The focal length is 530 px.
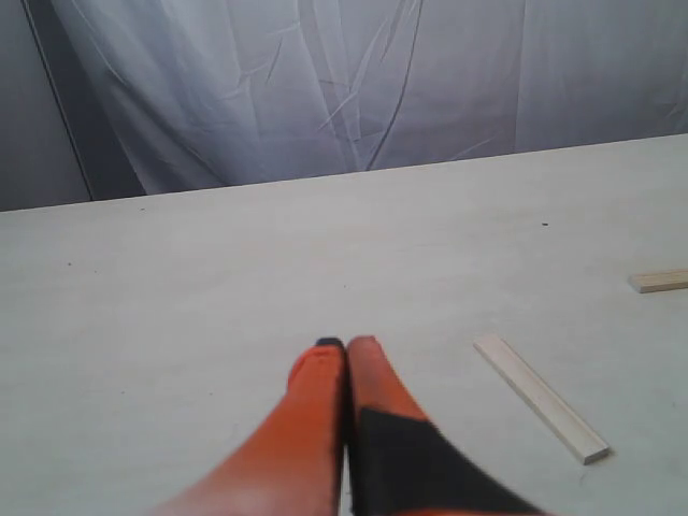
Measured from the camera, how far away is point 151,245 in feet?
1.85

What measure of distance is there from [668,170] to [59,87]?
34.59 inches

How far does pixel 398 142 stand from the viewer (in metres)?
0.84

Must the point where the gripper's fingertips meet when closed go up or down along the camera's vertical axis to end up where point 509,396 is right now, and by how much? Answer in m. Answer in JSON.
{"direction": "down", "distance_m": 0.074}

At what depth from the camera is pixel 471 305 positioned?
43.4 cm

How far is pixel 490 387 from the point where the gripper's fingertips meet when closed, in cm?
26.5

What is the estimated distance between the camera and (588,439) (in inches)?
12.24

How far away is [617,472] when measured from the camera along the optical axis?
29.6 cm

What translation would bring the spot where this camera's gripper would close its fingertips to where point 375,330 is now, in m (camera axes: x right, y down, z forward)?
(0.025, 0.044, 0.295)

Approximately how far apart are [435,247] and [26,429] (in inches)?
14.24

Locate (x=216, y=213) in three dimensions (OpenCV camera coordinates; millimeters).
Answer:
(-148, -25, 623)

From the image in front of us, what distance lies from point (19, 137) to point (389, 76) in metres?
0.56

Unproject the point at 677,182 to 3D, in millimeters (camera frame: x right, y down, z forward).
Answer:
(381, -59, 607)

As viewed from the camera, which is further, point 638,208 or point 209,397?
point 638,208

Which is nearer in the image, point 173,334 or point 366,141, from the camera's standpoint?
point 173,334

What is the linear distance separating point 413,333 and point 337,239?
16.7 cm

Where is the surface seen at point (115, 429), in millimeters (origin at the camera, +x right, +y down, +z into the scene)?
(-148, 128, 350)

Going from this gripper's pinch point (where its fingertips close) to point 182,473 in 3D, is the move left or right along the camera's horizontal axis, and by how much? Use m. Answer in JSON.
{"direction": "left", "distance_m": 0.096}

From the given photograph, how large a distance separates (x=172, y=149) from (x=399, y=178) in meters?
0.42

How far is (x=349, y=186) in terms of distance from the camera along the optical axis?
663mm

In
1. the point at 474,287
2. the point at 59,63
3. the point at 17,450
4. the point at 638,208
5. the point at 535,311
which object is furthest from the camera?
the point at 59,63

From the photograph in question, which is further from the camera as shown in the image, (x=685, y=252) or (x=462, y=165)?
(x=462, y=165)

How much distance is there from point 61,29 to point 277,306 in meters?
0.61

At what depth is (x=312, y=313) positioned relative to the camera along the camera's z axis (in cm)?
44.1

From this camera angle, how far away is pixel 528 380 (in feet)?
1.16

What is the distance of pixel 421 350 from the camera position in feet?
1.28

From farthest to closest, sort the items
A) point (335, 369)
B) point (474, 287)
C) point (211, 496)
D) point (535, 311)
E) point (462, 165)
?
point (462, 165), point (474, 287), point (535, 311), point (335, 369), point (211, 496)
